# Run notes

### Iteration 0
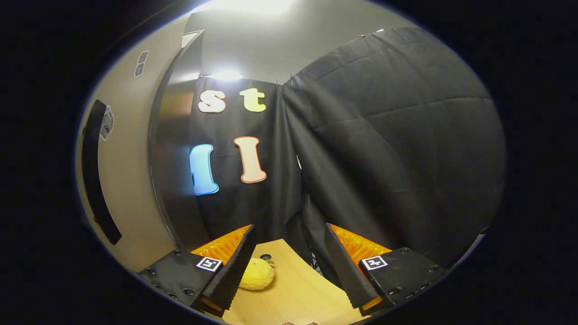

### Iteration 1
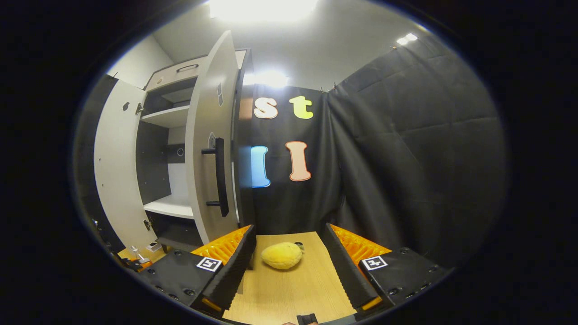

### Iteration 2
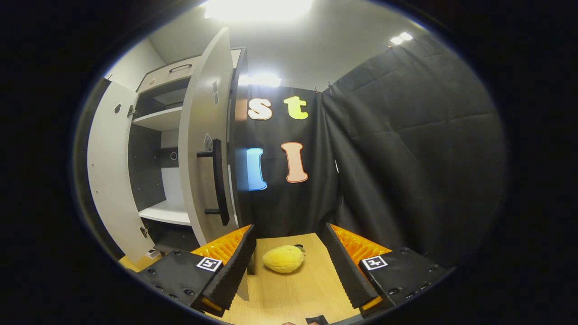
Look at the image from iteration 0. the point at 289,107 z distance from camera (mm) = 1065
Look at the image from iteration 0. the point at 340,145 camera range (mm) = 706
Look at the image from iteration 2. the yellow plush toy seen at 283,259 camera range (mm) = 507
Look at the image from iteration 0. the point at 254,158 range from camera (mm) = 874
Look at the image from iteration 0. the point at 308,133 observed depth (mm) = 902
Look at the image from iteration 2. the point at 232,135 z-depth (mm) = 389
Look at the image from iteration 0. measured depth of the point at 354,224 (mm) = 620
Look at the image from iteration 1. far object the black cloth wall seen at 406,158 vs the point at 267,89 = point at 267,89
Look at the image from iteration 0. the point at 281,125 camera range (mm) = 1054
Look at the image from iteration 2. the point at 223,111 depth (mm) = 333
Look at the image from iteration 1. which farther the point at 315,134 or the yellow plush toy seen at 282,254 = point at 315,134
